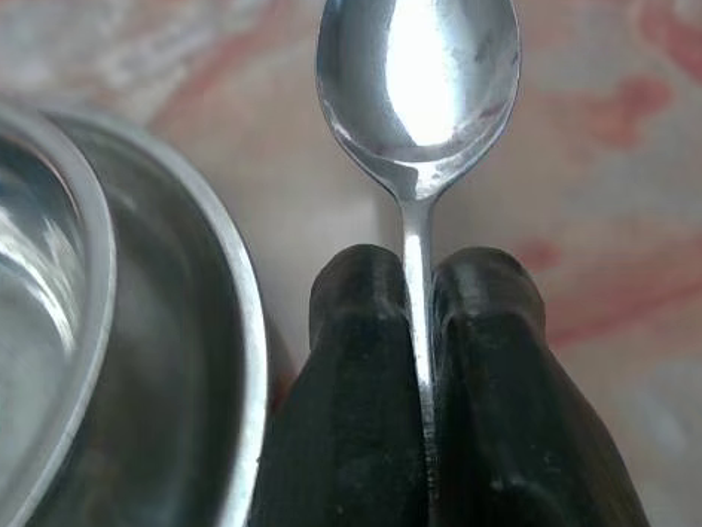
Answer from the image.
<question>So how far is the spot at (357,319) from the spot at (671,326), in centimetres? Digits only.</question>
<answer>11.7</answer>
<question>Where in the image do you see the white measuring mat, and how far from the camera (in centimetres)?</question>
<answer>not in this picture</answer>
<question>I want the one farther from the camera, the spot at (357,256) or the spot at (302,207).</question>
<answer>spot at (302,207)</answer>
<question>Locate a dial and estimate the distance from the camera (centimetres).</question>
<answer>not in frame</answer>
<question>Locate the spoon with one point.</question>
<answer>(415,37)</answer>
